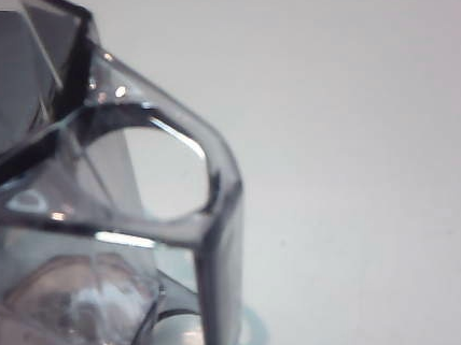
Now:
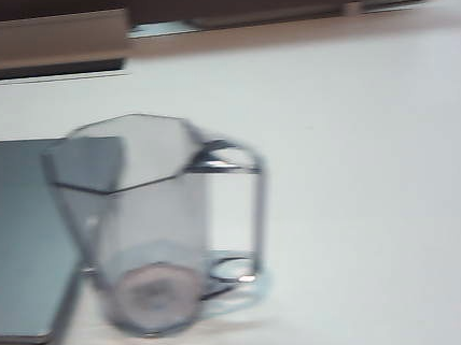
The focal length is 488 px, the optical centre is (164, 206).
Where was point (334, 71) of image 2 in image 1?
out of view
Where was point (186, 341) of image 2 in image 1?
out of view
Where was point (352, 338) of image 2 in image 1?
out of view
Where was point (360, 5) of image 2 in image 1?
out of view
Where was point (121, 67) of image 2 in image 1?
out of view
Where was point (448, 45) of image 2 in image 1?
out of view
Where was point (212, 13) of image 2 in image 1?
out of view
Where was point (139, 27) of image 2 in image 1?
out of view
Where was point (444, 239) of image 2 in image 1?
out of view
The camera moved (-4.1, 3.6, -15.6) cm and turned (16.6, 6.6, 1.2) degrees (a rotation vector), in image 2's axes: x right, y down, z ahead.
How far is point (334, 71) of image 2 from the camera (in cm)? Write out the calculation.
Match in image 1: out of view, so can't triangulate
Depth by eye ≈ 55.6 cm
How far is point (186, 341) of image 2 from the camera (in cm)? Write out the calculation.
Match in image 1: out of view, so can't triangulate
Depth by eye ≈ 27.2 cm
